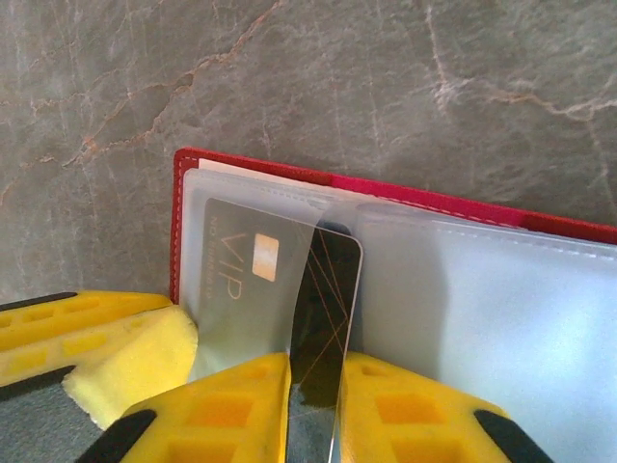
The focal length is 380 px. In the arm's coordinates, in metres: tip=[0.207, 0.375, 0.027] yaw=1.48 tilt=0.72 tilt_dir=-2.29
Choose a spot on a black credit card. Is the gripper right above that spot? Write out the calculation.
Black credit card: pixel (333, 290)
Spot straight below the gripper: (313, 370)
Gap right in the image ≈ 0.006 m
Gap up in the image ≈ 0.022 m
Image right, in the arm's axes = (cos(yaw), sin(yaw)) = (cos(1.48), sin(1.48)) = (0.091, 0.996)
Image up, in the arm's axes = (-sin(yaw), cos(yaw)) = (-0.996, 0.091)
Move = gap right × image right + gap up × image up = 0.006 × (0.091, 0.996) + 0.022 × (-0.996, 0.091) = (-0.021, 0.008) m
Target = tip + move = (0.207, 0.375) + (-0.021, 0.008) = (0.186, 0.383) m
Length of the move = √((-0.021)² + 0.008²) = 0.022 m
Lined up (within 0.02 m)? 0.022 ≥ 0.02, so no
